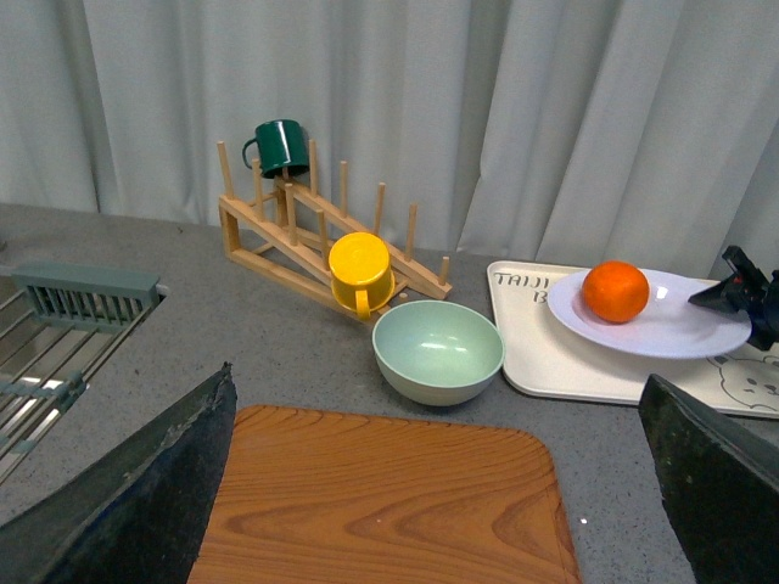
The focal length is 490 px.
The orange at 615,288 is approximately 3.1 inches in width.
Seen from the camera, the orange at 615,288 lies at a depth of 23.3 inches.
